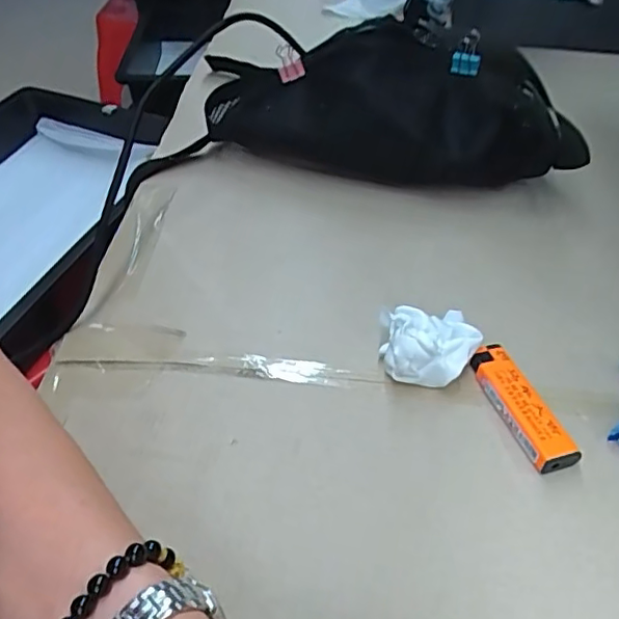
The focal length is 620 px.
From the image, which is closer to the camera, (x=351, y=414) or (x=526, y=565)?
(x=526, y=565)

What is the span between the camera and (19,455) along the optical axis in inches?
10.19

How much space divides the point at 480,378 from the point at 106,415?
212 mm

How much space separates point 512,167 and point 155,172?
29.0cm

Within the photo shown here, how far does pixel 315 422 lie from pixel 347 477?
37 mm

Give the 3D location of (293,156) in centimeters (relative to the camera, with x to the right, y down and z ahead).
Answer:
(-1.3, -12.5, 50.3)

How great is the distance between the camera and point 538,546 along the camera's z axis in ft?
0.958

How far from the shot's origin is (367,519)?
0.297 metres

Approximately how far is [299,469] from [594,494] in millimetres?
150

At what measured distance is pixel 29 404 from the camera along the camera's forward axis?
292 mm

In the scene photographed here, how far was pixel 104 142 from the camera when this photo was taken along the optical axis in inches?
35.06

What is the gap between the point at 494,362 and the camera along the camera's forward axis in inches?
13.91

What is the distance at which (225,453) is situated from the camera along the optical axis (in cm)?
32.4

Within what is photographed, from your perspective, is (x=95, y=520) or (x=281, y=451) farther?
(x=281, y=451)

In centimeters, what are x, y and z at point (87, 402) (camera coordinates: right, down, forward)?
(-12.5, 5.2, 34.5)

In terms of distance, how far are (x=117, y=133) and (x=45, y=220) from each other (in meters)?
0.202

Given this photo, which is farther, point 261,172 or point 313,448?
point 261,172

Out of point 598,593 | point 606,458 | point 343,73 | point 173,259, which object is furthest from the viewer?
point 343,73

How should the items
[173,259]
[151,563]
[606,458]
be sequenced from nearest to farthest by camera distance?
[151,563]
[606,458]
[173,259]

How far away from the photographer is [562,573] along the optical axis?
11.17 inches

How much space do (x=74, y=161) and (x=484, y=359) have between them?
76.9cm

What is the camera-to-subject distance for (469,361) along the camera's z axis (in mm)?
359

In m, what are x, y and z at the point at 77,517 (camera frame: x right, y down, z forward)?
(-0.091, 0.082, 0.241)
